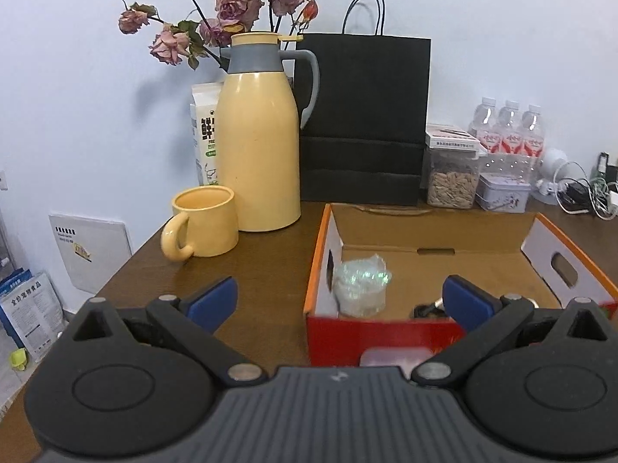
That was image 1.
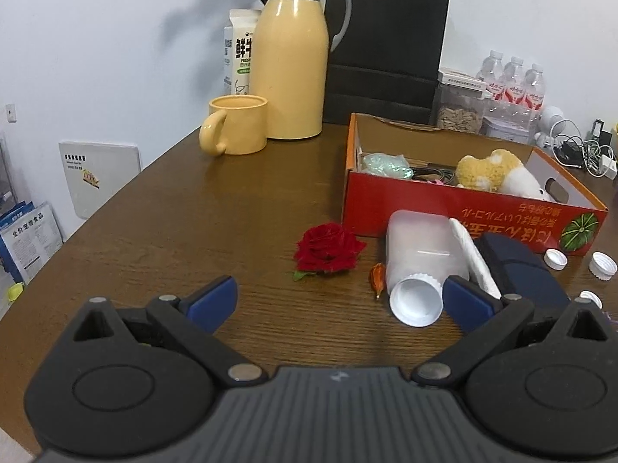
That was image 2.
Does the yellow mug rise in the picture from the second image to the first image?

no

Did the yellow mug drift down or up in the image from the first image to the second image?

up

